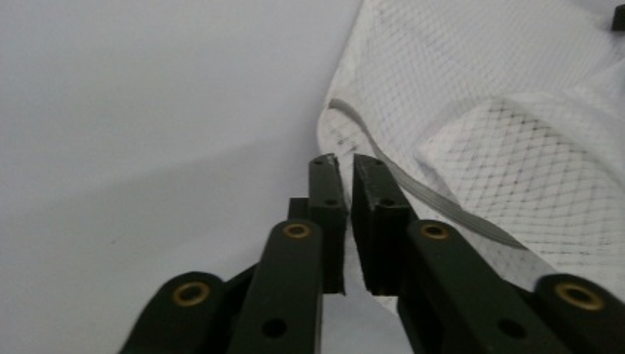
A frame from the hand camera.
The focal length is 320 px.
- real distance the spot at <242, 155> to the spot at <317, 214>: 8.1 centimeters
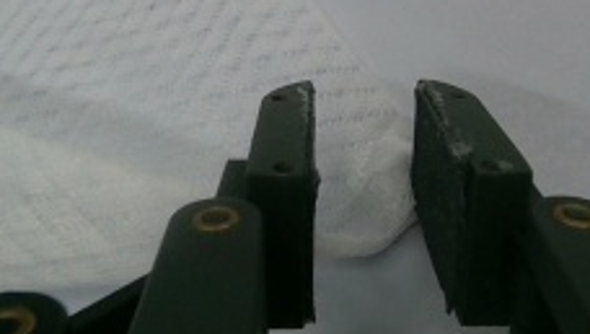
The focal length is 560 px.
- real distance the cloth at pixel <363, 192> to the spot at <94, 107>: 7.4 centimeters
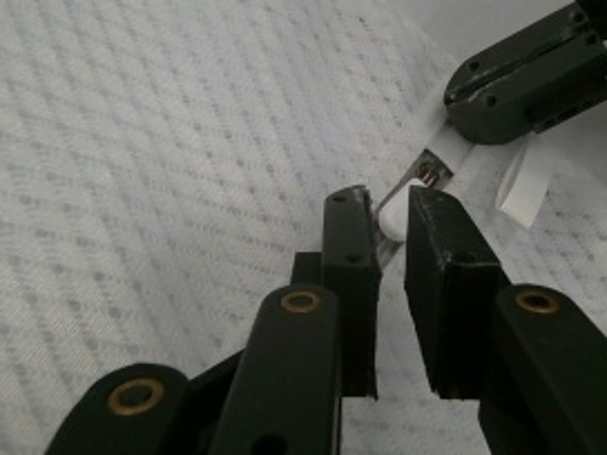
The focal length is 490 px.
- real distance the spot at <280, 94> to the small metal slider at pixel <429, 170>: 4.7 centimeters
